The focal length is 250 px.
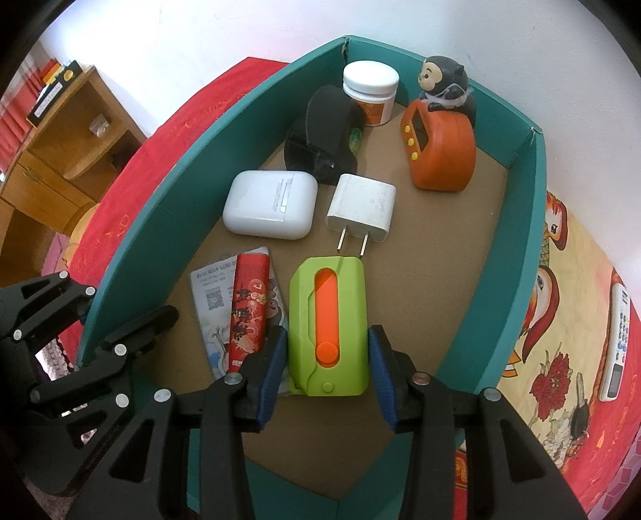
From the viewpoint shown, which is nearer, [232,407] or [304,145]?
[232,407]

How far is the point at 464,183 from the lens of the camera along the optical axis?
0.136 meters

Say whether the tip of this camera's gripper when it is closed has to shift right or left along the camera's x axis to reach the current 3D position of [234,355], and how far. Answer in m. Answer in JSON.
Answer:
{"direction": "left", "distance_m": 0.048}

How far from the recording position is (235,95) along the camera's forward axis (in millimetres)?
192

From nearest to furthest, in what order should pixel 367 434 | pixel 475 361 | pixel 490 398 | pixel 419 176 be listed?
pixel 490 398
pixel 475 361
pixel 367 434
pixel 419 176

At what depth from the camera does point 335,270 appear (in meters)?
0.116

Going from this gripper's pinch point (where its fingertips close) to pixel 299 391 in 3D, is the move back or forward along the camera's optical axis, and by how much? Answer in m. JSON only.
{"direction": "back", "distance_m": 0.026}

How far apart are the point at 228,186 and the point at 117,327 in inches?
4.46

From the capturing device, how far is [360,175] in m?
0.157

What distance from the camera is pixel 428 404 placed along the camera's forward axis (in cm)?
6.0

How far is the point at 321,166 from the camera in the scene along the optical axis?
0.134 m

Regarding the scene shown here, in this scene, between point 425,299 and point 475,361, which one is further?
point 425,299

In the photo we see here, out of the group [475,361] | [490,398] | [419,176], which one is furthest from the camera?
[419,176]

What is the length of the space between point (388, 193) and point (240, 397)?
122 mm

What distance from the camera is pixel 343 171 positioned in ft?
0.456

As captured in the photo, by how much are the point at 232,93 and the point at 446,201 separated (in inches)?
8.91

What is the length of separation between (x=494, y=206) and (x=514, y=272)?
0.267ft

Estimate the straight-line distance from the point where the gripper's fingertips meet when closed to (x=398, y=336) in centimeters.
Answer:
4.1

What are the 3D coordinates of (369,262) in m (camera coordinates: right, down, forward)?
(0.026, -0.004, 0.142)

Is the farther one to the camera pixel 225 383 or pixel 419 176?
pixel 419 176

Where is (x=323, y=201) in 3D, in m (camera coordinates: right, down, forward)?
(-0.001, -0.043, 0.152)

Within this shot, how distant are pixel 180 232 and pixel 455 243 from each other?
0.557 feet

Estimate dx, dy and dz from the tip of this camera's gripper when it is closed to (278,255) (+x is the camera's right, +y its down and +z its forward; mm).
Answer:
(-29, -44, 15)

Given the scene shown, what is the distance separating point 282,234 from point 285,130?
0.085 meters

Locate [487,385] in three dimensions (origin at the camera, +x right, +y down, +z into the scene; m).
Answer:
(0.065, 0.047, 0.075)

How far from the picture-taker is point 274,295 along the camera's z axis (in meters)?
0.136

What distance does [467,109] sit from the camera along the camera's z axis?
0.355ft
